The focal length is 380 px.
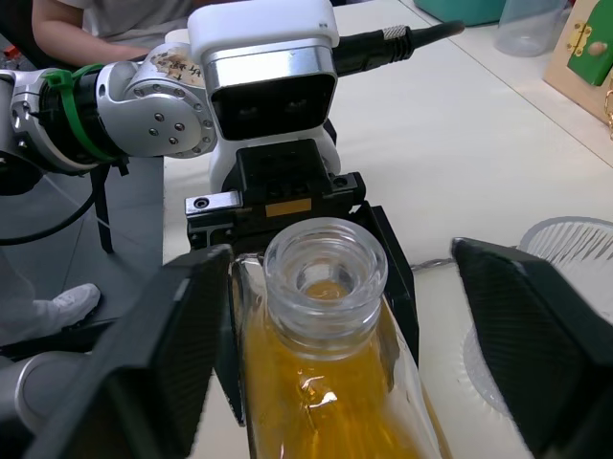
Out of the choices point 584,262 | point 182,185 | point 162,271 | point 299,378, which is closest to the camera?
point 162,271

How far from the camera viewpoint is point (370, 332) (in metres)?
0.101

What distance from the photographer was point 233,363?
117 millimetres

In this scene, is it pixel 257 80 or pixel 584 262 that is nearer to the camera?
pixel 257 80

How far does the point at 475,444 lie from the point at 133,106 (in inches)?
10.20

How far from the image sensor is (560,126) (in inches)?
14.57

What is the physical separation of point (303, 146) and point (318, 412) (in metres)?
0.097

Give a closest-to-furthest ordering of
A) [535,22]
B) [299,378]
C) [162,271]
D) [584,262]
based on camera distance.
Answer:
[162,271], [299,378], [584,262], [535,22]

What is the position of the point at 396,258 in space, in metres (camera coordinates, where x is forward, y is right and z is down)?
(0.150, 0.036, 0.013)

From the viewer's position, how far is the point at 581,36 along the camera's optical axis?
1.224 feet

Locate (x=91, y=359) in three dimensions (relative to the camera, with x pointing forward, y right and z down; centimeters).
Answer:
(5.7, -3.3, 2.0)

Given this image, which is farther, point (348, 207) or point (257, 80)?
point (348, 207)

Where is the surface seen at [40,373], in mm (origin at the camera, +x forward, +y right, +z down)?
(334, -239, 133)

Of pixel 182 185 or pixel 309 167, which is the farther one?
pixel 182 185

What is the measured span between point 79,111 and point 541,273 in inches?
9.83

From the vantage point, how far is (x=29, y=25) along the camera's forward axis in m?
0.797

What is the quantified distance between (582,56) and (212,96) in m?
0.424

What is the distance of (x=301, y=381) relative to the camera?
97 mm

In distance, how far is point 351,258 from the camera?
0.100 meters

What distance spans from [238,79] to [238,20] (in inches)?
0.69

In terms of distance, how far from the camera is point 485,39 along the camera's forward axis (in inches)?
20.08

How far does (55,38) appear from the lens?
78.8cm

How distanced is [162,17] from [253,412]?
0.972 meters
